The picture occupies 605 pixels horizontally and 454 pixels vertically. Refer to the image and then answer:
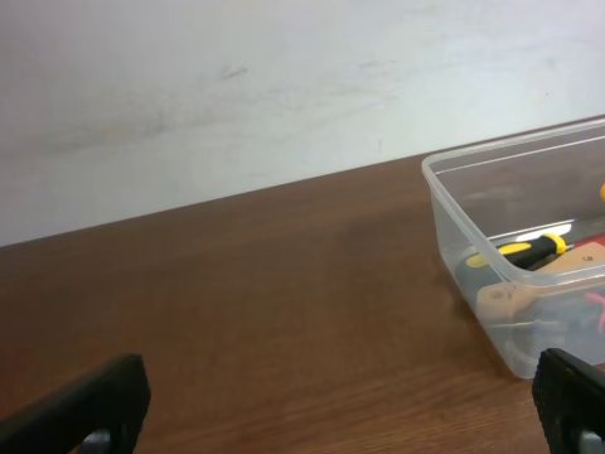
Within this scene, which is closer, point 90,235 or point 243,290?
point 243,290

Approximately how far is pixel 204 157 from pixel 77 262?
0.713 feet

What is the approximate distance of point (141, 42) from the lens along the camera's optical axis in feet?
1.763

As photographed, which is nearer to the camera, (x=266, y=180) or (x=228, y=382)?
(x=228, y=382)

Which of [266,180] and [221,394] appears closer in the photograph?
[221,394]

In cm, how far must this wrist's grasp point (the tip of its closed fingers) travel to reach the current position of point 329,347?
24.3

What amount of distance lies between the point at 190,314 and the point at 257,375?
116 mm

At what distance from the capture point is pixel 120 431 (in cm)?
8.9

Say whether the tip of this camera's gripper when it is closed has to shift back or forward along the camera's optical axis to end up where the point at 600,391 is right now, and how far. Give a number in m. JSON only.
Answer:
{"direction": "back", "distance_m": 0.028}

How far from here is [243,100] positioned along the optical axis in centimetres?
57.5

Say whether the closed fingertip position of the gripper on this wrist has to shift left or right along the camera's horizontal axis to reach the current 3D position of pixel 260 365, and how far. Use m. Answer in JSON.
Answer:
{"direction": "left", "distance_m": 0.042}

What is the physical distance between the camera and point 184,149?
606 mm

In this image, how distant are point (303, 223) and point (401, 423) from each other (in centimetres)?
29.3

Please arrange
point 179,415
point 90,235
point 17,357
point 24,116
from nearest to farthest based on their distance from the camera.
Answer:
point 179,415 → point 17,357 → point 24,116 → point 90,235

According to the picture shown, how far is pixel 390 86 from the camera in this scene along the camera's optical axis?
1.874 feet

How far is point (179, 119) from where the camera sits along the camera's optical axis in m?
0.585

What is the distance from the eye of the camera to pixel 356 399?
28.2cm

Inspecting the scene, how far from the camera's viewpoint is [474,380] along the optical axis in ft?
0.883

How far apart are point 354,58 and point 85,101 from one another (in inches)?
14.30

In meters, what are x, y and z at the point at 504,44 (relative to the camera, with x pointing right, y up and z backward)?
(0.285, 0.257, -0.547)

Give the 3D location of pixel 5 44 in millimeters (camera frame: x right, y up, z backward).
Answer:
(-360, 222, -536)

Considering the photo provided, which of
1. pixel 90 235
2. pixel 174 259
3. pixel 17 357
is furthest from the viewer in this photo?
pixel 90 235

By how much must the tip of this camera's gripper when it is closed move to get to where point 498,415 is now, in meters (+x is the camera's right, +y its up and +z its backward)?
(0.114, -0.084, -0.149)

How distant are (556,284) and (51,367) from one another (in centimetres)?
41.8

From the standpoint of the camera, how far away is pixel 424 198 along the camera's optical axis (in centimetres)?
49.8

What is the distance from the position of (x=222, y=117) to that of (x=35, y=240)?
34.8 centimetres

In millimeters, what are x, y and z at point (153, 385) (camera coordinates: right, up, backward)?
(-119, -127, -342)
